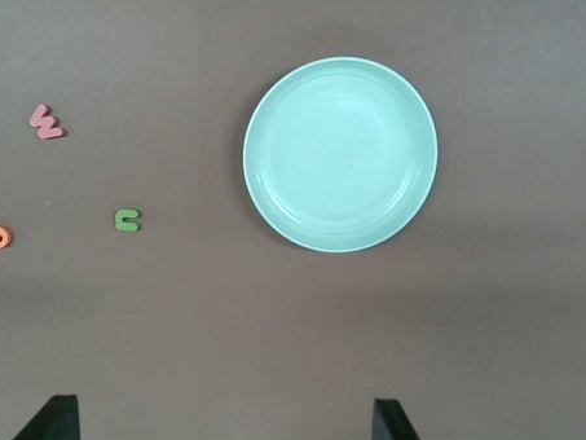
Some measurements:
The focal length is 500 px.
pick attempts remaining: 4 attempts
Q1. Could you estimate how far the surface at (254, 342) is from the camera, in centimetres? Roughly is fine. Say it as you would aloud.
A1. fifty-eight centimetres

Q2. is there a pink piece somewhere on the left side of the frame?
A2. Yes, near the upper left

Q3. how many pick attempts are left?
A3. 4 attempts

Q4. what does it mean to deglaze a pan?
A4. Loosening browned bits with liquid

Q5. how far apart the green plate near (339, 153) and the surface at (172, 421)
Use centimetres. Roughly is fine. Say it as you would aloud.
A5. thirty-seven centimetres

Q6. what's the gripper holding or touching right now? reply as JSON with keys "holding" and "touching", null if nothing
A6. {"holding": null, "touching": null}

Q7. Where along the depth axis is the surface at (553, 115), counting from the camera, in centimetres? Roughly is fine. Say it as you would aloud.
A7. fifty-four centimetres

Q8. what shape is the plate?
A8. Round

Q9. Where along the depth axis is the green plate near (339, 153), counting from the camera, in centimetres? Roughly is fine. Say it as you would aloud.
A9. fifty-three centimetres

